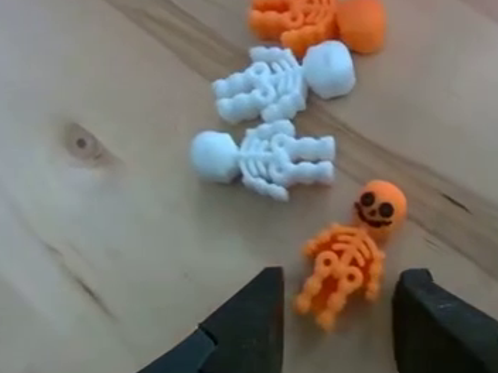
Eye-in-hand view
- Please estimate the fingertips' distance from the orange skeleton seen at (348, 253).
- Looks like 0.5 inches.
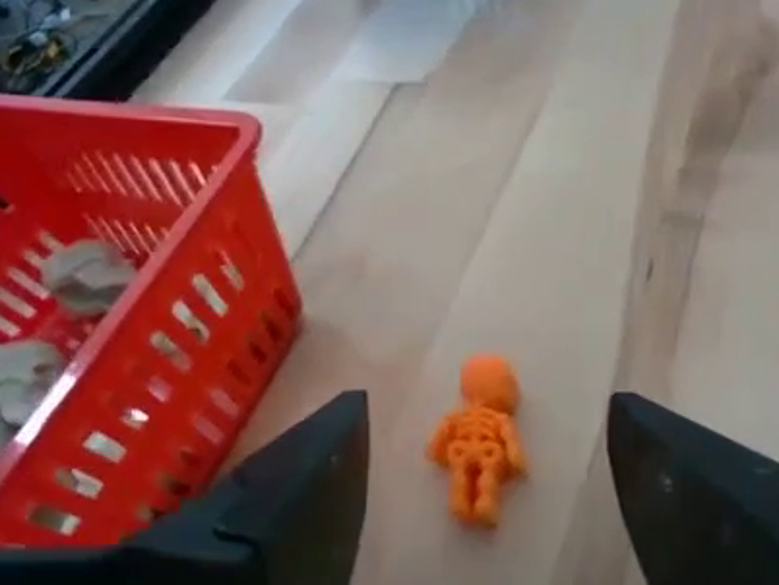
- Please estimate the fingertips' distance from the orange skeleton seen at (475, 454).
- Looks like 0.7 inches.
